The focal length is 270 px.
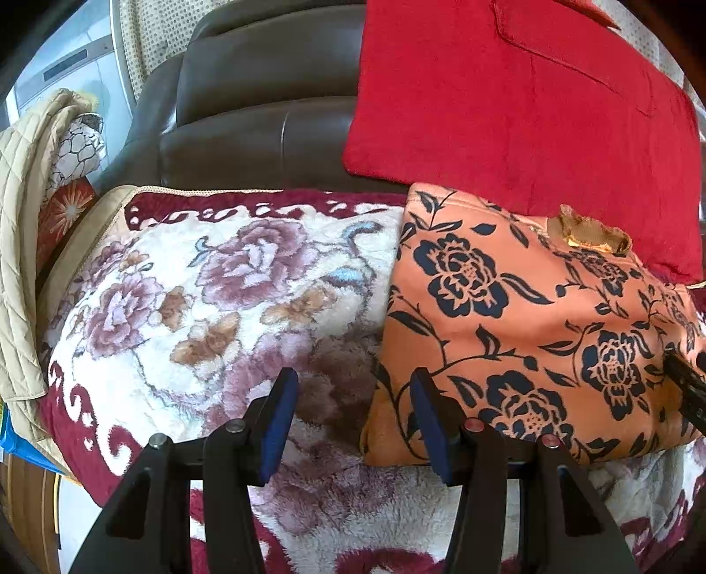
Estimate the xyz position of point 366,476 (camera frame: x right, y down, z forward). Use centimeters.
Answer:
(0.8, 9.4, 12.7)

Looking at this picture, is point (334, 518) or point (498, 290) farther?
point (498, 290)

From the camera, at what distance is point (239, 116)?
0.36 m

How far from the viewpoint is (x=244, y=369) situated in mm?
181

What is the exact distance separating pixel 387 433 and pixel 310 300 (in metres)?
0.13

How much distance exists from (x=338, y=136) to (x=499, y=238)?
0.873ft

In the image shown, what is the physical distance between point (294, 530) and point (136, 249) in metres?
0.41

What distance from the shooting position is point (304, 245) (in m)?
0.26

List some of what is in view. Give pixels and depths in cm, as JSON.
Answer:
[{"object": "fleecy flowered blanket", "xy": [199, 287], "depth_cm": 24.3}, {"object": "red cushion", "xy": [508, 97], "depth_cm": 26.5}, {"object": "dark leather sofa", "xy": [265, 102], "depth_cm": 35.5}]

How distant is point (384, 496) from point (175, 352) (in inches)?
7.55

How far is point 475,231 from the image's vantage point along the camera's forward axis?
0.666 ft

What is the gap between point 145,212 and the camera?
0.38 m

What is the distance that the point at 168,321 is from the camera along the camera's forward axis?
0.22 meters

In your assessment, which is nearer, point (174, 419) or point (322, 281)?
point (174, 419)

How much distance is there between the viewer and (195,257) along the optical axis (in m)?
0.28

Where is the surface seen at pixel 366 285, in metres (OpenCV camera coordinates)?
(0.011, -0.015, 0.206)

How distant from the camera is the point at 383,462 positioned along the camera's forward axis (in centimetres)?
11.6

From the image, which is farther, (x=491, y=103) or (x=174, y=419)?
(x=491, y=103)
